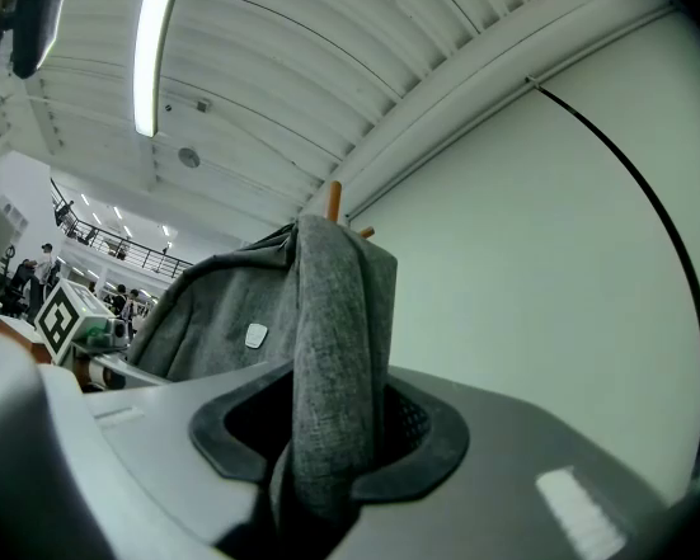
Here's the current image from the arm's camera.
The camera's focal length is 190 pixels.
[INFO] distance camera to the spot at (178, 263): 5.494 meters
[INFO] the spot at (324, 95) distance from lens: 1.008 meters
[INFO] estimated depth of the spot at (220, 127): 1.115 meters
